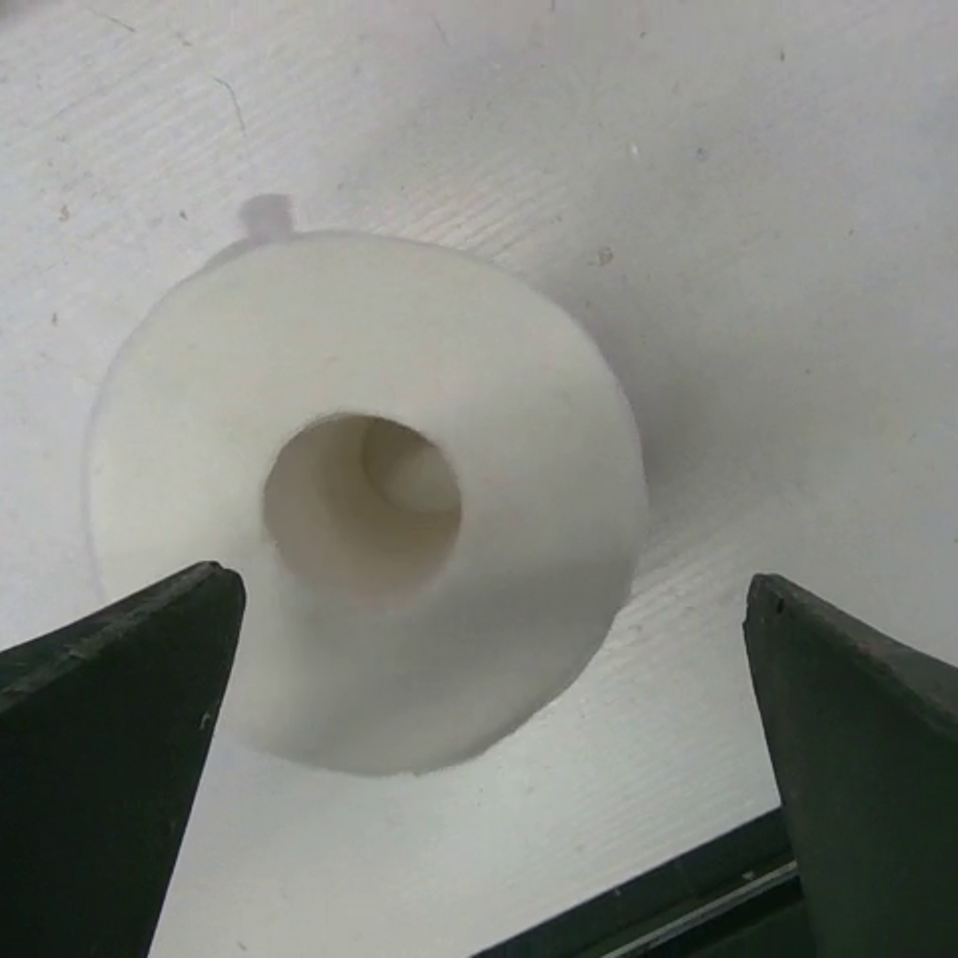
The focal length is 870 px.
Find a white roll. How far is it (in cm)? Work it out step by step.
Position in the image: (432, 613)
Endpoints: (178, 287), (562, 687)
Span in the image = √((562 − 178)² + (687 − 287)²) = 554 px
True span ≈ 10.7 cm
Distance = focal length × true span / span in the image = 870 × 10.7 / 554 = 16.8 cm
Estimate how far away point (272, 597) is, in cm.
17.2
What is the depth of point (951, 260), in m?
0.270
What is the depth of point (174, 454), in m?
0.168
